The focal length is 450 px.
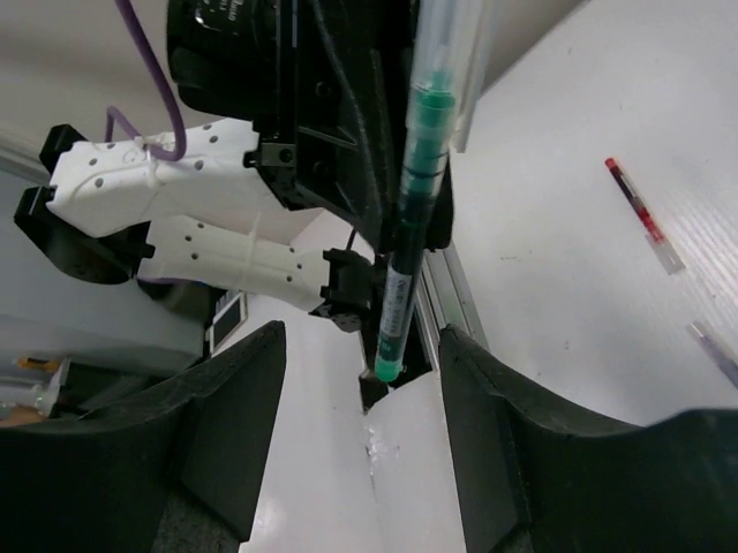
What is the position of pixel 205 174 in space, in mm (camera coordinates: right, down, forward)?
(-123, -70, 320)

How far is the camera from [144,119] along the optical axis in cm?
63.6

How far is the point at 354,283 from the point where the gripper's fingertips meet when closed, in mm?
389

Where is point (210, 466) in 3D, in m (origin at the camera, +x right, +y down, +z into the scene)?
(-0.032, 0.036, 0.084)

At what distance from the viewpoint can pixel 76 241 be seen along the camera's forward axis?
0.371 metres

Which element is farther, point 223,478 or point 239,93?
point 239,93

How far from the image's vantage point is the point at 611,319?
42.7cm

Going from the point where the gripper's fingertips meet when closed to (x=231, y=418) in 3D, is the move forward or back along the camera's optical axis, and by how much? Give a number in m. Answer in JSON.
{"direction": "back", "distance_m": 0.054}

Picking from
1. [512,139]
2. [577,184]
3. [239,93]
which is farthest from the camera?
[512,139]

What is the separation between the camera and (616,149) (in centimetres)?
47.9

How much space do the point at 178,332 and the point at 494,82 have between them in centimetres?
264.7

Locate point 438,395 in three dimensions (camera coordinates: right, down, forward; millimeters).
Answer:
(71, 146, 540)

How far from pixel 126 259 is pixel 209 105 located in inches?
8.82

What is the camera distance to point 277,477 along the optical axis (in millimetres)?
728

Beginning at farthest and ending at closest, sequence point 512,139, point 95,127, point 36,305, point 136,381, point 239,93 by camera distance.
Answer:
point 136,381 > point 36,305 > point 95,127 > point 512,139 > point 239,93

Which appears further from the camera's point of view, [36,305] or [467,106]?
[36,305]

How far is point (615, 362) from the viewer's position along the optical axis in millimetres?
414

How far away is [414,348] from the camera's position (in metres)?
0.594

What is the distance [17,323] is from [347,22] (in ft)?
9.417

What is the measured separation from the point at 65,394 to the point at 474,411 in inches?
127.17

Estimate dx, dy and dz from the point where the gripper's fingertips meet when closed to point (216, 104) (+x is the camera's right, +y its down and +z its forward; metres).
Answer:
(-0.087, -0.115, 0.106)

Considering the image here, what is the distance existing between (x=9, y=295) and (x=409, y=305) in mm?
2822

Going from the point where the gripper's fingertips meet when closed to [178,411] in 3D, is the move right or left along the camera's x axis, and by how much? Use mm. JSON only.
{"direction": "left", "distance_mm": 28}

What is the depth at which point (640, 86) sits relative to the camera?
1.575ft

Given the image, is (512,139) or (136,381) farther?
(136,381)

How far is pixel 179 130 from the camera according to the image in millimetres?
296

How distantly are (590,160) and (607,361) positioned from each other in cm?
22.1
